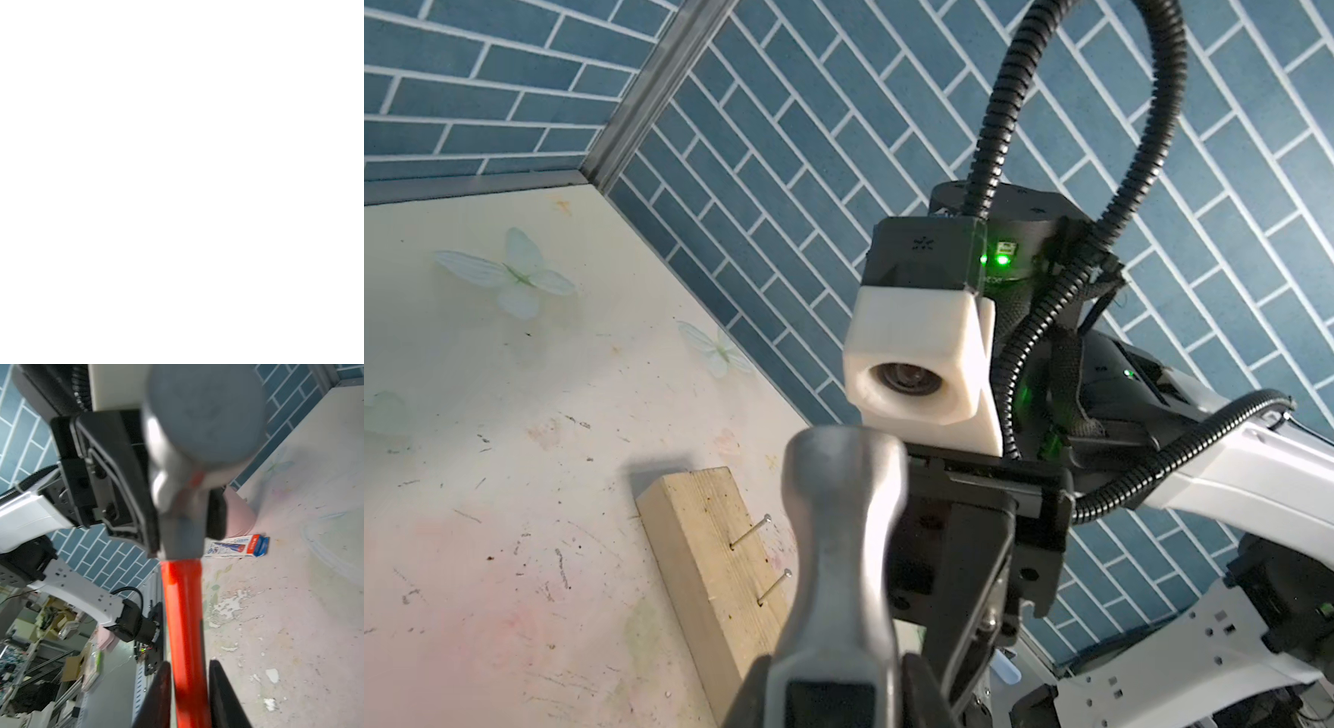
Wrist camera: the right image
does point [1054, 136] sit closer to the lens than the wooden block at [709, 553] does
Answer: No
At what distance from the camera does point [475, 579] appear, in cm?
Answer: Point [475, 579] lies at roughly 30.6 cm from the camera.
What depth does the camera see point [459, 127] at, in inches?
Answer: Point [459, 127] sits 19.1 in from the camera.
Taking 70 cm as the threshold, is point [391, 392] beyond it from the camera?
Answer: No
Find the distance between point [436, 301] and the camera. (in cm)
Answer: The distance from the camera to point [436, 301] is 39.0 cm.
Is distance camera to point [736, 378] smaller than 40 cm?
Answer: No
